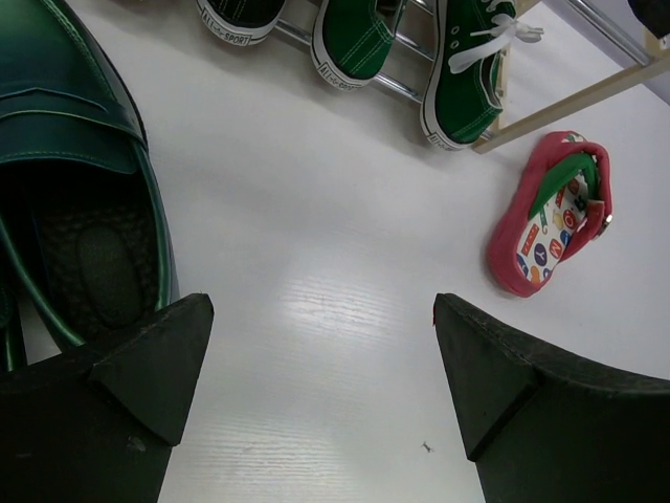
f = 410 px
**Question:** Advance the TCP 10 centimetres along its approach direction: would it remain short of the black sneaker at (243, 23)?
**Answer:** Yep

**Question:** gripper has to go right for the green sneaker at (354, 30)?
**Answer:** Yep

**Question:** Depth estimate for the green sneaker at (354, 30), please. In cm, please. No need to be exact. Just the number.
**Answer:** 32

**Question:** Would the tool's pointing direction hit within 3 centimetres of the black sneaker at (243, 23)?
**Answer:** Nope

